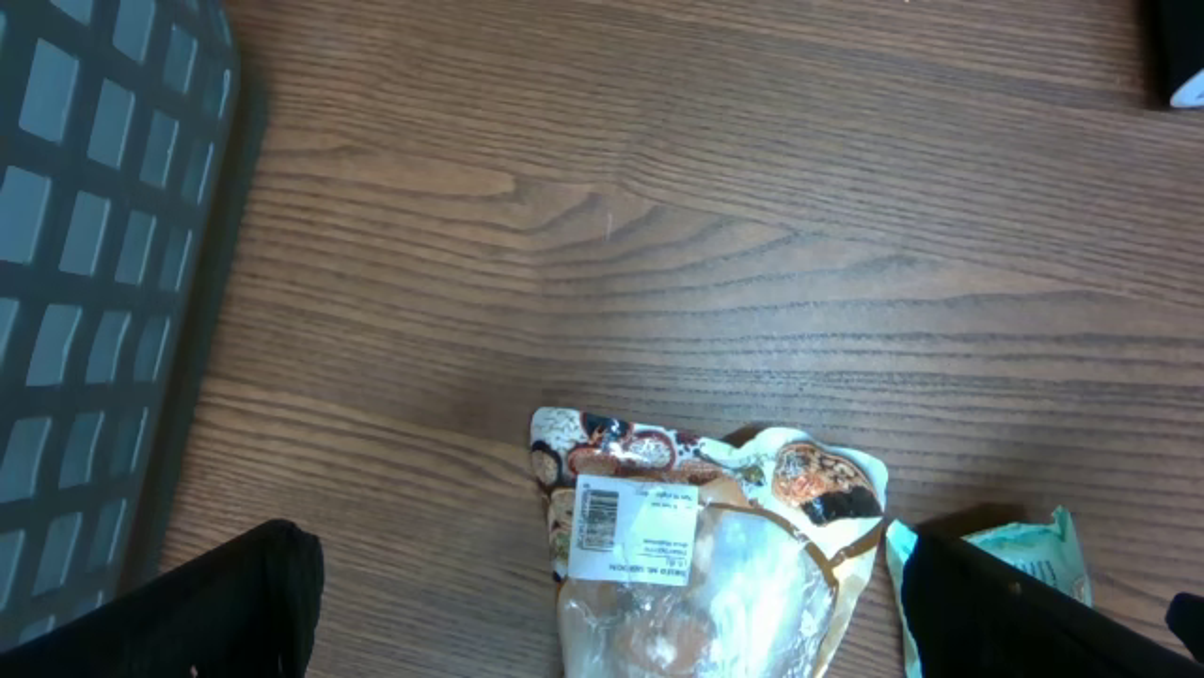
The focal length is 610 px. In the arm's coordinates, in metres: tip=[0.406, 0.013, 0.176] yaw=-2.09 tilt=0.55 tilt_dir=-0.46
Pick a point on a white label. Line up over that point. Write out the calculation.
White label: pixel (633, 516)
Going straight down, the gripper lands at: (617, 458)
Error right in the picture ~ 0.007 m
Error up in the picture ~ -0.022 m
Picture right, in the arm's axes = (cos(yaw), sin(yaw)) = (cos(-2.09), sin(-2.09)) = (-0.496, -0.868)
Picture up, in the arm's axes = (-sin(yaw), cos(yaw)) = (0.868, -0.496)
Move = error right * picture right + error up * picture up = 0.007 * (-0.496, -0.868) + (-0.022) * (0.868, -0.496) = (-0.023, 0.005) m
Goal = tip + move = (0.406, 0.013) + (-0.023, 0.005) = (0.383, 0.018) m
Distance to move = sqrt((-0.023)**2 + 0.005**2) = 0.024 m
Lined up before the move (within 0.02 m)? 0.024 >= 0.02, so no
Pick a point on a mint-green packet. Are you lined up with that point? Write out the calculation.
Mint-green packet: pixel (1039, 548)
Going straight down, the gripper lands at: (617, 458)
Error right in the picture ~ 0.165 m
Error up in the picture ~ -0.032 m
Picture right, in the arm's axes = (cos(yaw), sin(yaw)) = (cos(-2.09), sin(-2.09)) = (-0.496, -0.868)
Picture up, in the arm's axes = (-sin(yaw), cos(yaw)) = (0.868, -0.496)
Move = error right * picture right + error up * picture up = 0.165 * (-0.496, -0.868) + (-0.032) * (0.868, -0.496) = (-0.110, -0.127) m
Goal = tip + move = (0.406, 0.013) + (-0.110, -0.127) = (0.296, -0.114) m
Distance to move = sqrt((-0.110)**2 + (-0.127)**2) = 0.168 m
Lined up (within 0.02 m)? 0.168 >= 0.02, so no
